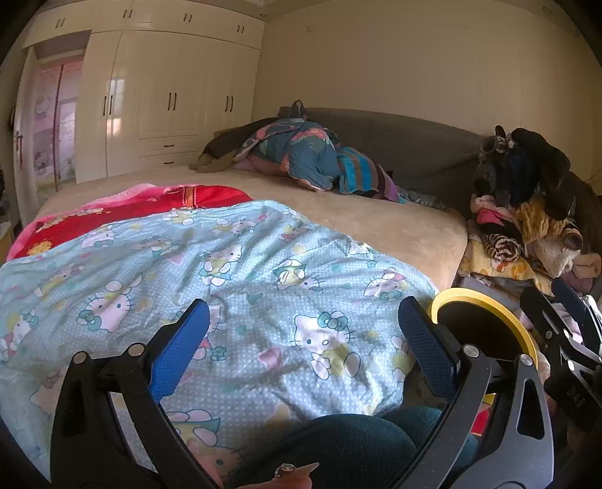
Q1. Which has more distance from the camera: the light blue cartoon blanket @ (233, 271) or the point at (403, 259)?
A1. The point at (403, 259) is more distant.

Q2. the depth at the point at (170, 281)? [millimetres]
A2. 331 mm, roughly.

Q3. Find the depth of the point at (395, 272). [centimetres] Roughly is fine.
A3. The camera is 46 cm from the point at (395, 272).

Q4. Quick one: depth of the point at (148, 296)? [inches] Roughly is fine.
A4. It's roughly 11 in from the lens.

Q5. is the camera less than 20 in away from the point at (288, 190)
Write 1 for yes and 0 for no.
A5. 0

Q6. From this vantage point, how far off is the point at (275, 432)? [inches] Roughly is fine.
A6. Somewhere near 6 in.

